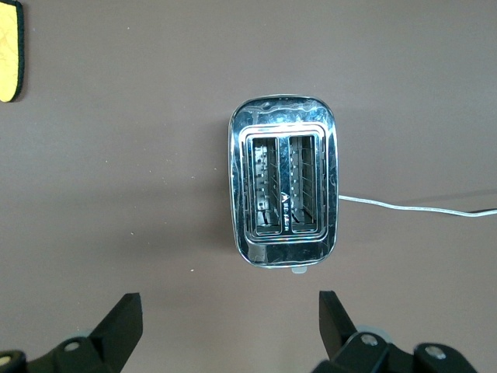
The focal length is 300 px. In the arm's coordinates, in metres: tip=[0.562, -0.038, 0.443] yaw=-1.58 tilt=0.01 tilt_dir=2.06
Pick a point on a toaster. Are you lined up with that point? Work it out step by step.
Toaster: at (284, 180)
Going straight down, the gripper lands at: (242, 207)
Gap right in the image ~ 0.060 m
Gap up in the image ~ 0.038 m
Image right, in the arm's axes = (cos(yaw), sin(yaw)) = (cos(-1.58), sin(-1.58)) = (-0.009, -1.000)
Image up, in the arm's axes = (-sin(yaw), cos(yaw)) = (1.000, -0.009)
Move = gap right * image right + gap up * image up = 0.060 * (-0.009, -1.000) + 0.038 * (1.000, -0.009) = (0.037, -0.060) m
New position = tip + move = (0.562, -0.038) + (0.037, -0.060) = (0.599, -0.098) m
Length of the move = sqrt(0.037**2 + (-0.060)**2) = 0.070 m
Lined up (within 0.02 m)? 0.070 >= 0.02, so no
